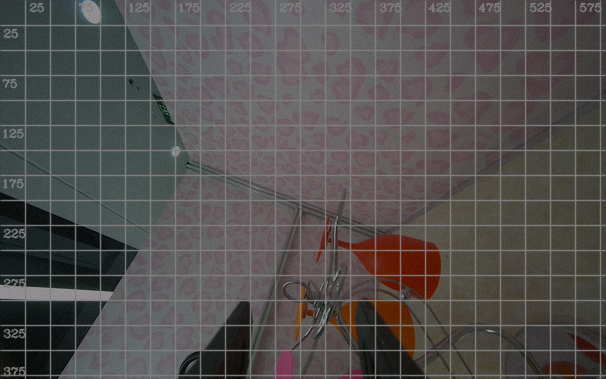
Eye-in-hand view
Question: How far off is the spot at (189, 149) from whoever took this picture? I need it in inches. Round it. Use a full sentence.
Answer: The range from the camera to the spot at (189, 149) is 37 in.

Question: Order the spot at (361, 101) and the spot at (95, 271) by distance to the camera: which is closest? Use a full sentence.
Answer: The spot at (361, 101) and the spot at (95, 271) differ in depth, and the closer of them is the spot at (361, 101).

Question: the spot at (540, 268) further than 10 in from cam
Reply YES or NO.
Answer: YES

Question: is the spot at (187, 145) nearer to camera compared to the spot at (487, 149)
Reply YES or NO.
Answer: NO

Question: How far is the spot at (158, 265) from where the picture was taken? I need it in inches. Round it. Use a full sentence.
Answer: The distance from the camera to the spot at (158, 265) is 32 in.

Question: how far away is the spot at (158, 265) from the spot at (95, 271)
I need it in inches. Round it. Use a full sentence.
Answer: Taking depth into account, the spot at (95, 271) and the spot at (158, 265) are 104 in apart.

